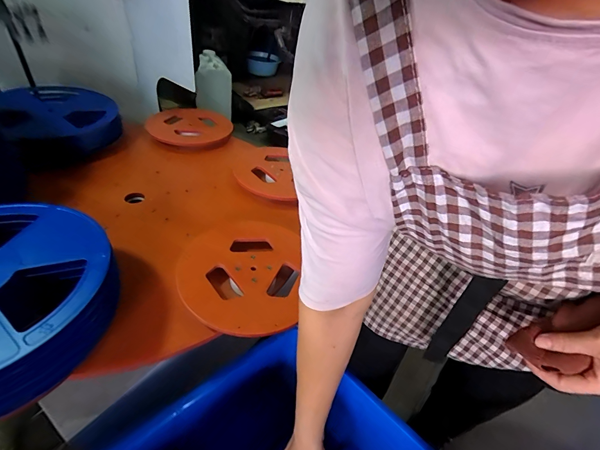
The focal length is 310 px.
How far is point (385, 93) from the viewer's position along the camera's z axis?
187 mm

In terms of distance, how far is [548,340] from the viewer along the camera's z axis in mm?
337

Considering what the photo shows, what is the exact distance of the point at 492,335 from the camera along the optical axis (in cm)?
46.5

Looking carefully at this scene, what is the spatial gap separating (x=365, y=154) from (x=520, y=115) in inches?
3.36

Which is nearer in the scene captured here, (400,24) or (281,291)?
(400,24)

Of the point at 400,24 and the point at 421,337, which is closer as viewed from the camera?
the point at 400,24

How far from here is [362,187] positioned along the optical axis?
0.228 m

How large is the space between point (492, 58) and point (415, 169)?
0.076 m

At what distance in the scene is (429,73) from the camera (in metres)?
0.175

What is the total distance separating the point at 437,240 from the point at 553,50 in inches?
5.83

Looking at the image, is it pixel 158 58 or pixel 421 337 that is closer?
pixel 421 337

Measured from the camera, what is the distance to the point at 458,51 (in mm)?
159

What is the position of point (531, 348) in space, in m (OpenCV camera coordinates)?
(0.254, 0.136, 0.344)

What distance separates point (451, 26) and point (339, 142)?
0.086 metres

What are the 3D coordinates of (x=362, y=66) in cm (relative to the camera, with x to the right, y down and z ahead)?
(3.7, -9.2, 18.3)

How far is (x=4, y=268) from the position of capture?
1.402 ft

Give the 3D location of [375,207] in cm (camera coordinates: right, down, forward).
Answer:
(5.7, -1.3, 23.7)

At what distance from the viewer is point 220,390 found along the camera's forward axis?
0.560m

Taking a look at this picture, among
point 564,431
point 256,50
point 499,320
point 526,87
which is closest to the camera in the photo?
point 526,87

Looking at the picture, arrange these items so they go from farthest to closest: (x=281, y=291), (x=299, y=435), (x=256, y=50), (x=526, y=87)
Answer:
(x=256, y=50), (x=281, y=291), (x=299, y=435), (x=526, y=87)

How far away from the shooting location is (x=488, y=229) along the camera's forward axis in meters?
0.212

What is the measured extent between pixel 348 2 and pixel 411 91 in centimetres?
6.0

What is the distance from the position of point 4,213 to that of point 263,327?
455mm
